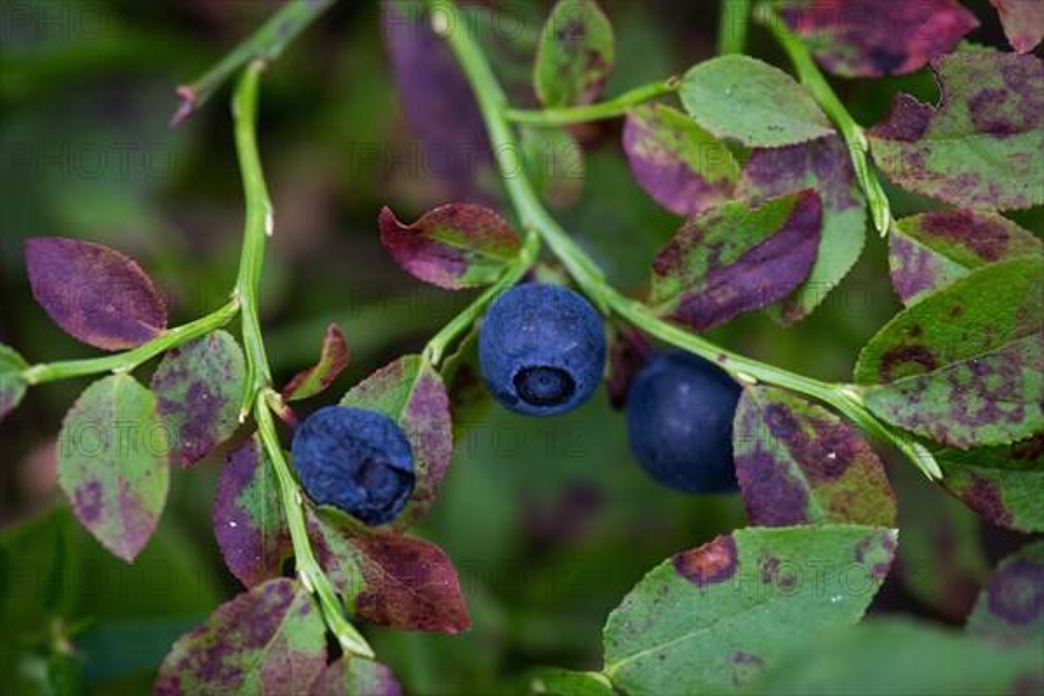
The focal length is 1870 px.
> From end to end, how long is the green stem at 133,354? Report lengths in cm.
1.2
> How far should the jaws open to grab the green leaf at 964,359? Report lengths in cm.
0.9
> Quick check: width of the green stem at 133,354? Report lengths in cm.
0.1
